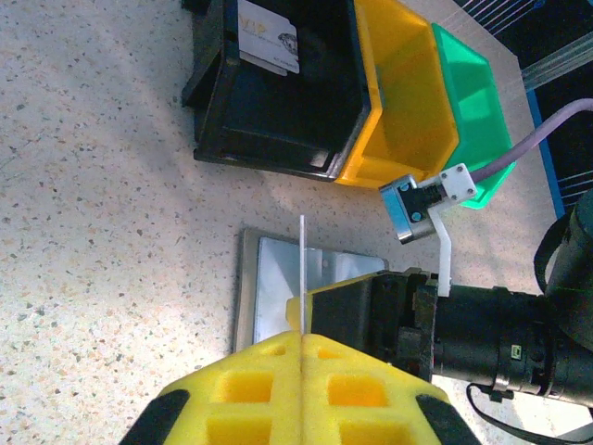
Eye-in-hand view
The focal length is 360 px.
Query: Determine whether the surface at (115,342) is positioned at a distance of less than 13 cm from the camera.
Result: No.
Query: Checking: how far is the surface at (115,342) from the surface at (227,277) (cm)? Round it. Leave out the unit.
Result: 8
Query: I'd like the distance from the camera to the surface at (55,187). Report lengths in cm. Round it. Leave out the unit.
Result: 21
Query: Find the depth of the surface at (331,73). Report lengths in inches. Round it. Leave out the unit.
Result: 12
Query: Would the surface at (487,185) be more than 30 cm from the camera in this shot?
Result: Yes.
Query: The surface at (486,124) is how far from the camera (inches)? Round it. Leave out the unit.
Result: 17
